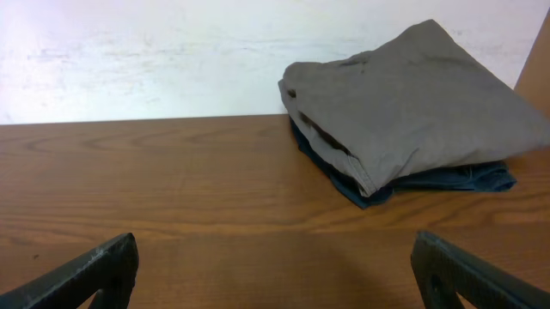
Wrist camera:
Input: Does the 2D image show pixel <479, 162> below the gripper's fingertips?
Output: no
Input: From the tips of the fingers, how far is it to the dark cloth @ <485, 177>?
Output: 15.8 inches
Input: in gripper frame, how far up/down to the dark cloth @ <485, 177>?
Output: down by 4.5 inches
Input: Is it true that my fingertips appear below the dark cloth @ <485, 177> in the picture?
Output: yes
